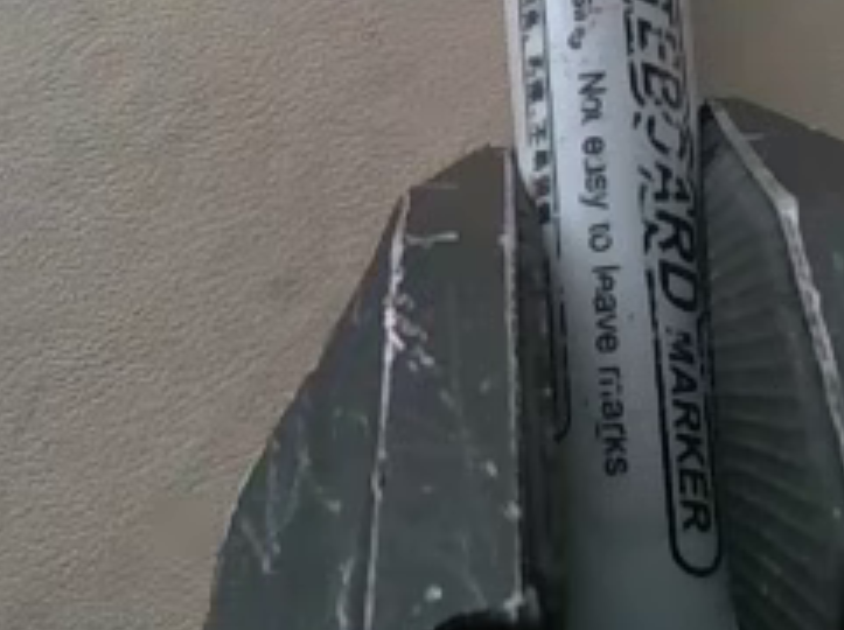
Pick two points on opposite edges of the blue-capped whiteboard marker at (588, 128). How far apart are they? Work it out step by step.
Physical size: about 1.3 cm
Opposite edges: (515, 133), (697, 121)
Apparent size = sqrt((697 - 515)^2 + (133 - 121)^2) = 182 px
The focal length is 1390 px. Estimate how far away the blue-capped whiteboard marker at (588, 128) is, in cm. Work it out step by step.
Distance = focal length * physical size / apparent size = 1390 * 1.3 / 182 = 9.9 cm
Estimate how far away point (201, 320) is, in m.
0.100
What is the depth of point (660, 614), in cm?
8.2
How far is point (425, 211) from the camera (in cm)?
8.5
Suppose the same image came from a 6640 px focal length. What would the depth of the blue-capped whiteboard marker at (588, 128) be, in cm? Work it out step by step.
Distance = focal length * physical size / apparent size = 6640 * 1.3 / 182 = 47.4 cm
